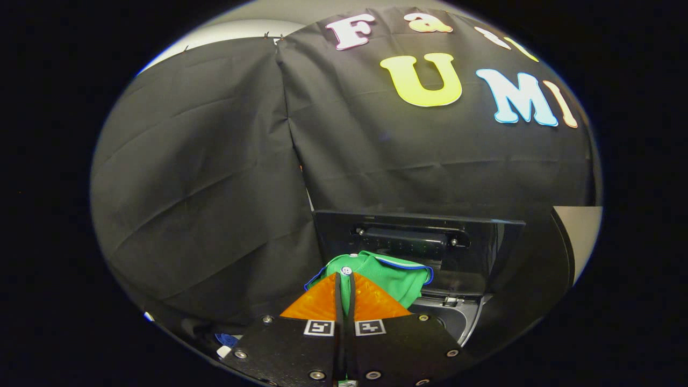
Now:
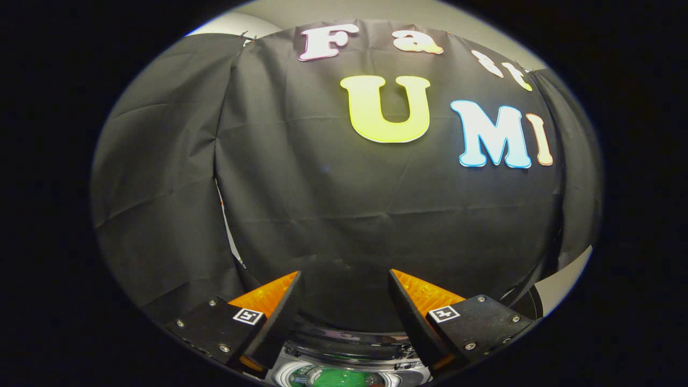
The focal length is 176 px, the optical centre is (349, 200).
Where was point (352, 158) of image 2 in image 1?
[405, 121]
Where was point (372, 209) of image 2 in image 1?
[427, 161]
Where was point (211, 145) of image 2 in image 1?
[285, 123]
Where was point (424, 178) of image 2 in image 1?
[466, 134]
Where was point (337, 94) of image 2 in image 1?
[380, 73]
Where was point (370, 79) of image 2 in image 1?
[403, 59]
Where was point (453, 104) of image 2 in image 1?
[478, 72]
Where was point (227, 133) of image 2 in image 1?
[298, 113]
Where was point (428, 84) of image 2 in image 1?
[451, 58]
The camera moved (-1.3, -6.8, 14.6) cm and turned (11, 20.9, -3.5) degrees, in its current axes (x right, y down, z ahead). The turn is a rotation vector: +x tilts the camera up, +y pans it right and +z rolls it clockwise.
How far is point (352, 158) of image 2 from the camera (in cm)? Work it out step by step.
Same point in image 1: (405, 121)
Lens distortion: too large to triangulate
Depth ≈ 56.3 cm
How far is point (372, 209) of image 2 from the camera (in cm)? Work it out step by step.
Same point in image 1: (427, 161)
Lens distortion: too large to triangulate
Depth ≈ 58.7 cm
